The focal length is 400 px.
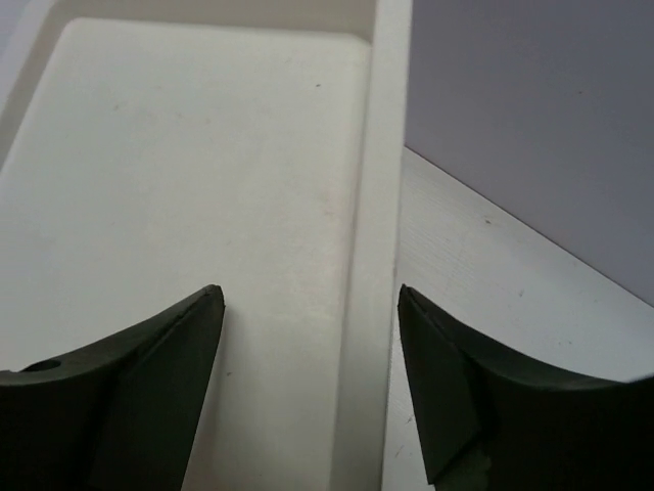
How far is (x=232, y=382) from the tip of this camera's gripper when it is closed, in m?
0.04

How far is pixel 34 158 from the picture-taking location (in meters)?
0.19

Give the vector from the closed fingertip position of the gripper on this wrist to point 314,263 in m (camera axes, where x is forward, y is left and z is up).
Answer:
(0.018, -0.001, 0.012)

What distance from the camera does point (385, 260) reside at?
127 mm

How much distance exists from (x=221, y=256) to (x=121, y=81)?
10.8 cm

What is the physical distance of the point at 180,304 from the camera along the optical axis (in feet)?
0.41

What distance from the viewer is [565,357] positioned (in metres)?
0.38

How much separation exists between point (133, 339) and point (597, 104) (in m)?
0.31

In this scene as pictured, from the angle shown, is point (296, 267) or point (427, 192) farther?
point (427, 192)

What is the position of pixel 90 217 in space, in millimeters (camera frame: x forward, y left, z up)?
(176, 105, 15)

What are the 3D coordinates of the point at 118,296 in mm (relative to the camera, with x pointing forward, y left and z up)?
(165, 87, -19)

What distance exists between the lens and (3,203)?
7.09 inches

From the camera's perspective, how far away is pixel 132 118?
7.50 inches

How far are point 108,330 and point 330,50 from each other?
165 mm

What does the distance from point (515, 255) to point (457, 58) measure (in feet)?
0.68

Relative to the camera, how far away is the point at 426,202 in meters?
0.43

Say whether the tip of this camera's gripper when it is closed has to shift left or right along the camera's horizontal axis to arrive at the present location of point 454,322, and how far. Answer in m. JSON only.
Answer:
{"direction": "right", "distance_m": 0.041}

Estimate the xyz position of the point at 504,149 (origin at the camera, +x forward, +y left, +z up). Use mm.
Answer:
(360, -160, 92)

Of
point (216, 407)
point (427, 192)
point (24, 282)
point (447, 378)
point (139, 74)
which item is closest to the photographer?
point (447, 378)

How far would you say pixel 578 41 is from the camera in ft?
0.81

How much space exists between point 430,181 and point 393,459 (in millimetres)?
283

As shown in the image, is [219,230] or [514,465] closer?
[514,465]

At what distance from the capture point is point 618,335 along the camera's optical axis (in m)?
0.39

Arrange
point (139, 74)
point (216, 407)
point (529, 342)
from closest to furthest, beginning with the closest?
point (216, 407), point (139, 74), point (529, 342)

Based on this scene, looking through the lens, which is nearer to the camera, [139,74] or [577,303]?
[139,74]

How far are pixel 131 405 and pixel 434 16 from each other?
32.4 centimetres

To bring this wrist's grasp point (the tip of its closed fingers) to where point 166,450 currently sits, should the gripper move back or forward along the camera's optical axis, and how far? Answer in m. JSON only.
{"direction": "back", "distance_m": 0.049}
